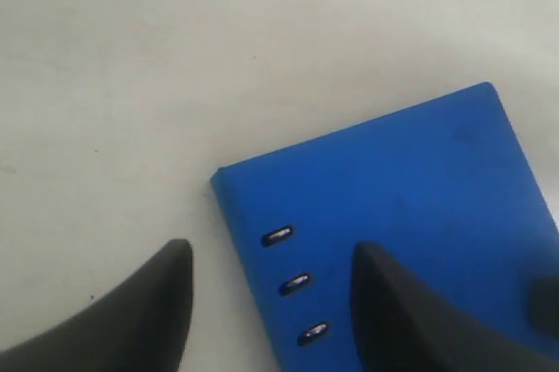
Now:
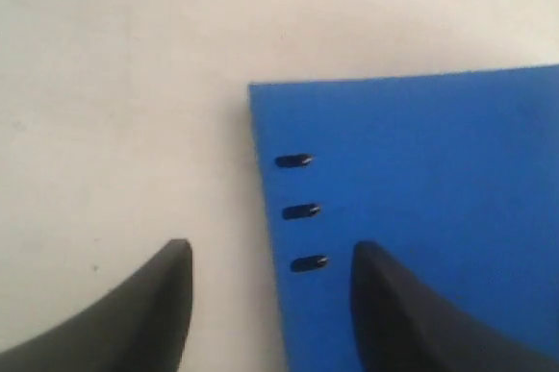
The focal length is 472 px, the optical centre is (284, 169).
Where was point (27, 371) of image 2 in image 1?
on the gripper
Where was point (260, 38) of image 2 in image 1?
[226, 70]
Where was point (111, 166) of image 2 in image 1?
[95, 204]
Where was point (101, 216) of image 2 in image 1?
[89, 251]
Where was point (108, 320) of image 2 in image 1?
on the gripper
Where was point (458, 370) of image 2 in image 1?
on the gripper
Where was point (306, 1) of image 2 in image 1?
[267, 31]
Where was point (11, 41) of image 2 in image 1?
out of view
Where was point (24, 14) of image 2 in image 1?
[4, 74]
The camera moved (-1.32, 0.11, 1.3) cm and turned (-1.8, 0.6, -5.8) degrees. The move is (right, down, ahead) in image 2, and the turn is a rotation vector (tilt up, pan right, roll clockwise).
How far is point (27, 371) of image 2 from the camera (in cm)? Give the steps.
Match in image 1: it moves with the camera, so can't triangulate
Depth by eye ≈ 5.9 cm
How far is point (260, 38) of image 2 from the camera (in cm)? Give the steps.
Match in image 1: (226, 70)
Lens distortion: small
With the camera's turn undone = (226, 70) rotated by (1.8, -0.6, 5.8) degrees = (232, 49)
Shift in x = 232 − 260 = -28 px
Pixels from centre = 232 − 284 = -52 px
Depth = (focal length × move right − pixels from centre × move ahead) ÷ shift = (472 × (-1.32) − (-52) × 1.3) ÷ (-28) = (-623.04 − (-67.6)) ÷ (-28) = -555.44 ÷ (-28) = 19.8 cm
